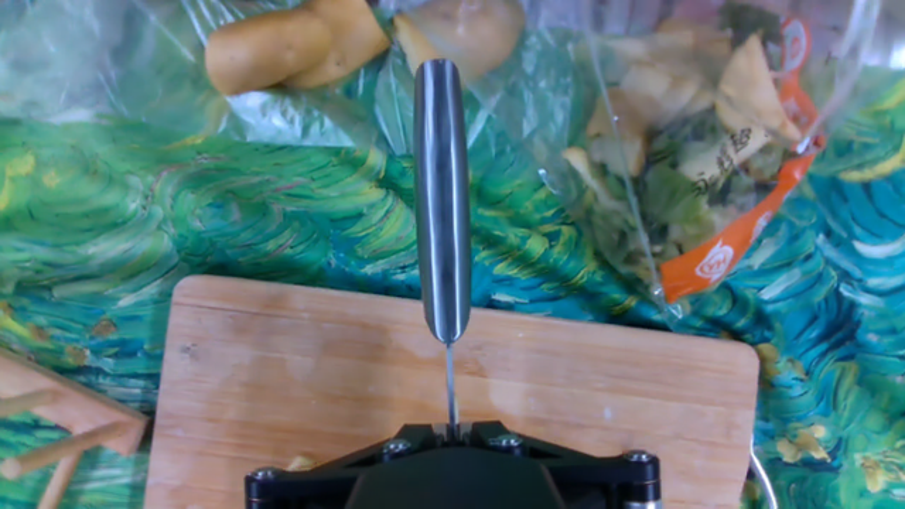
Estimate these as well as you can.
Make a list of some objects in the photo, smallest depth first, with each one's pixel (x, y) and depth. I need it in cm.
1. clear plastic bag: [709, 113], 32.8 cm
2. wooden rack: [92, 419], 36.0 cm
3. wooden cutting board: [255, 373], 36.1 cm
4. clear plastic bag: [61, 60], 36.2 cm
5. clear plastic bag: [514, 58], 37.6 cm

